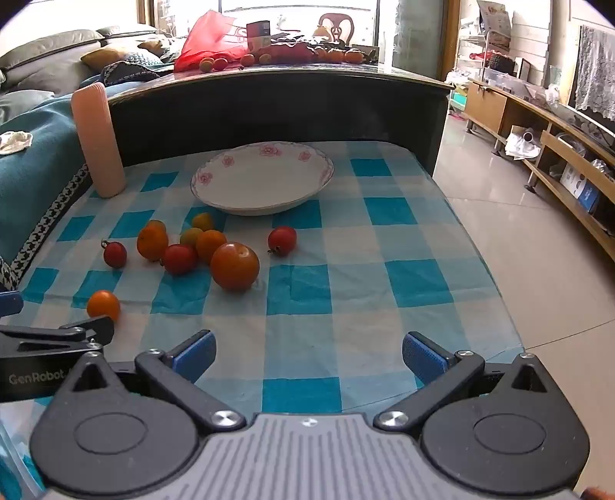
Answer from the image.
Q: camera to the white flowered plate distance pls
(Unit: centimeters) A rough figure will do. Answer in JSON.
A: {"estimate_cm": 38}
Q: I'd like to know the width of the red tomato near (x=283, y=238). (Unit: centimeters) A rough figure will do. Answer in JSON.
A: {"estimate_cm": 3}
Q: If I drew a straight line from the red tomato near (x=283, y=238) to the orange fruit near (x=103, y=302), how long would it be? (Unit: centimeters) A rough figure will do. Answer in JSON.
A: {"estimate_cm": 18}
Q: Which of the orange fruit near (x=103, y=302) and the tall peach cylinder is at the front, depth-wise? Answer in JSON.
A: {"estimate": "orange fruit"}
